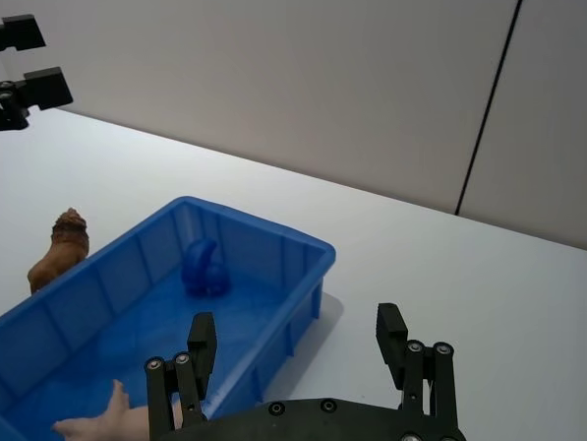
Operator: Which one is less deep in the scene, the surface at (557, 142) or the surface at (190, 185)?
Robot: the surface at (557, 142)
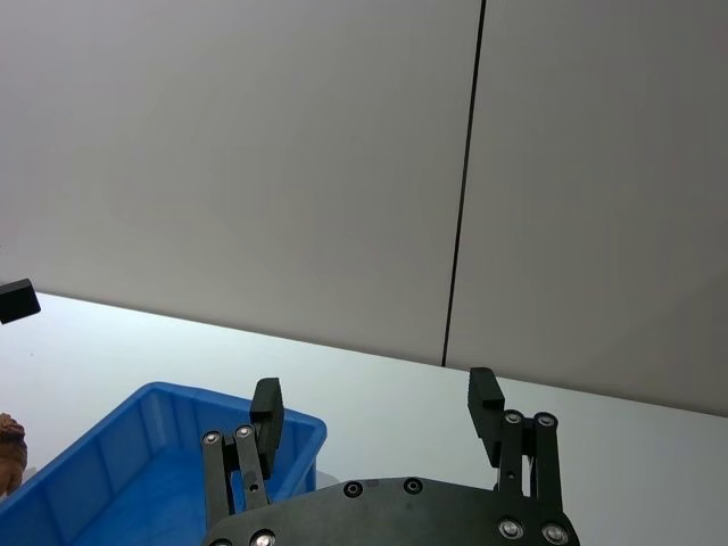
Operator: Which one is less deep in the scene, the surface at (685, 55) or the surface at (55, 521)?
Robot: the surface at (55, 521)
